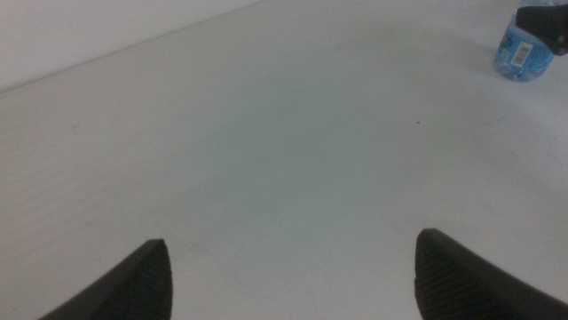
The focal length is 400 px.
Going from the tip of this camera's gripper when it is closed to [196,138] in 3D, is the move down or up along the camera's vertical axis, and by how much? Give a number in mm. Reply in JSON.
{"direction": "up", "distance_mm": 58}

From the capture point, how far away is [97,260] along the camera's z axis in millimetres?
391

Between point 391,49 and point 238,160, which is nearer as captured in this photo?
point 238,160

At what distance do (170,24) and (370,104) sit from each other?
1.052ft

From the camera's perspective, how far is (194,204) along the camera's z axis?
1.409 feet

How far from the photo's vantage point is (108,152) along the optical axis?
0.484 metres

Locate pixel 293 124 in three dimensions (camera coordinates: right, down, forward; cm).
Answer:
(1.2, -4.5, 50.5)

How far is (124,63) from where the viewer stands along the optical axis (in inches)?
23.07

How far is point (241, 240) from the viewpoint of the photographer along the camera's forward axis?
398 millimetres

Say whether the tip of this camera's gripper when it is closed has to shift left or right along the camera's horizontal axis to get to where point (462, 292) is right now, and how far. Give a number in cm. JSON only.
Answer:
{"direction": "right", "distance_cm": 3.7}

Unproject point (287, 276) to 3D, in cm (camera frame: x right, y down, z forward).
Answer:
(0.3, 10.7, 37.2)

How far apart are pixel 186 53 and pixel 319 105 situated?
225 millimetres

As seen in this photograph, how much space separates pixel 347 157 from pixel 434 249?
1.180ft

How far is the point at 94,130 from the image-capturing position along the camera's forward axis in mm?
508

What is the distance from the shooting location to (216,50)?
0.610 meters

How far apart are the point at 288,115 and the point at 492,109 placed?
253 mm

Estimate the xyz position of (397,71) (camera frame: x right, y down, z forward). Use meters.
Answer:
(0.158, -0.123, 0.563)

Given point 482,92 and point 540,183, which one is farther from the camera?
point 482,92

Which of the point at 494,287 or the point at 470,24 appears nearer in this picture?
the point at 494,287

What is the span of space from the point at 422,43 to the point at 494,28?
0.120 m

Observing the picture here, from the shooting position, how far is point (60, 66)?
55.4 cm

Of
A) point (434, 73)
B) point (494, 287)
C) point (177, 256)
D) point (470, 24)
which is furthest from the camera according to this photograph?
point (470, 24)

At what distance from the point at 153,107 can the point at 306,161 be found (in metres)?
0.221

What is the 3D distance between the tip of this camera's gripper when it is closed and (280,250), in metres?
0.275

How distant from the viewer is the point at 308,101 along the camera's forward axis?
1.742 ft

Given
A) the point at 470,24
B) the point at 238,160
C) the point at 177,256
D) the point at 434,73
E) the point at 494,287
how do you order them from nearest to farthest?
the point at 494,287 → the point at 177,256 → the point at 238,160 → the point at 434,73 → the point at 470,24

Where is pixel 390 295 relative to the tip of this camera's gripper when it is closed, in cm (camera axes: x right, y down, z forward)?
(9.0, 8.8, 23.5)
